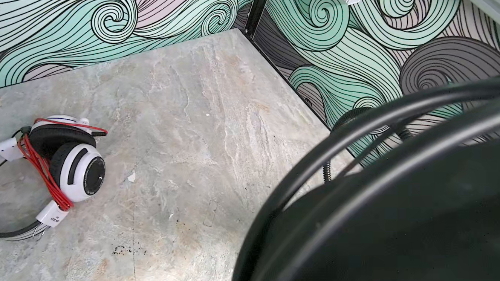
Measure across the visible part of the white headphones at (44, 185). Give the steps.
True size ≈ 16.0 cm
Edge pixels: (7, 139), (66, 213)
Apparent size = sqrt((66 - 7)^2 + (213 - 139)^2) = 95 px
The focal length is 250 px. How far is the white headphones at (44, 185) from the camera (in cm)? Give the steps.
Depth = focal length * true size / apparent size = 250 * 16.0 / 95 = 42.1 cm
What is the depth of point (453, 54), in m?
0.556
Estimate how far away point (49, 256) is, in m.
0.429
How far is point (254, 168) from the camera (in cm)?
63.4
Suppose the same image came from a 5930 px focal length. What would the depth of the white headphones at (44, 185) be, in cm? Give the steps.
Depth = focal length * true size / apparent size = 5930 * 16.0 / 95 = 998.7 cm
